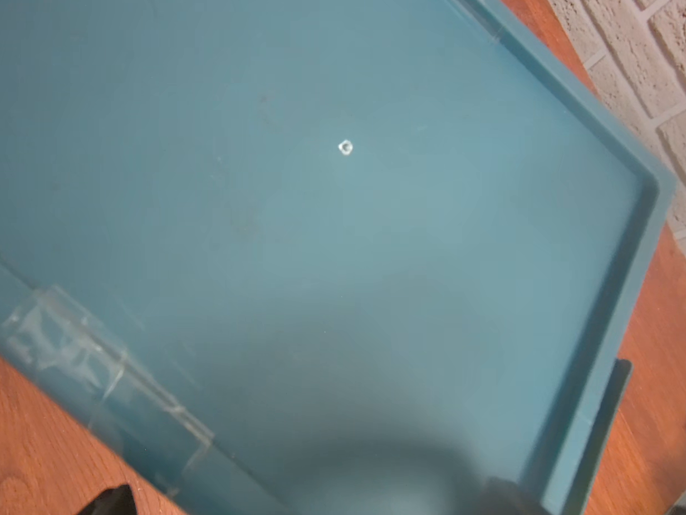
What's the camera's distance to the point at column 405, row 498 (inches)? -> About 3.6 in
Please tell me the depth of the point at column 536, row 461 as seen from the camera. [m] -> About 0.107 m
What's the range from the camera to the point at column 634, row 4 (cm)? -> About 53.8 cm
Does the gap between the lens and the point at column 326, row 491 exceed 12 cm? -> Nope
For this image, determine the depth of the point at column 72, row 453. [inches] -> About 9.4 in
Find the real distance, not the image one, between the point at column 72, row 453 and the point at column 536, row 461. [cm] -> About 28.6 cm
